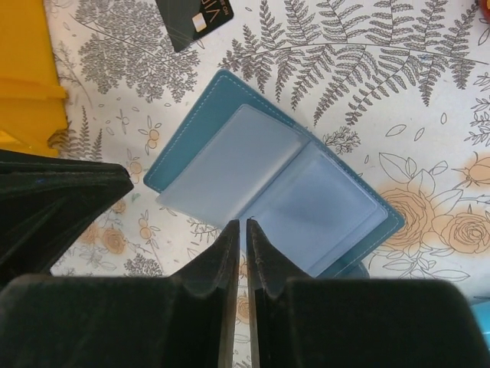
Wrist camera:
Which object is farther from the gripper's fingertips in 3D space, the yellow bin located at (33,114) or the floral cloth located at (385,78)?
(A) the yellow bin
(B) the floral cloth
A
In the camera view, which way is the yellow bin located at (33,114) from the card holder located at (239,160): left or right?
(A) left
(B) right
A
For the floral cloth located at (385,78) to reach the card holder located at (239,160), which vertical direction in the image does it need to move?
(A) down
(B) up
A
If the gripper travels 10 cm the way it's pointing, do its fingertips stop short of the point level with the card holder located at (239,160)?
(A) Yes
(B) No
B
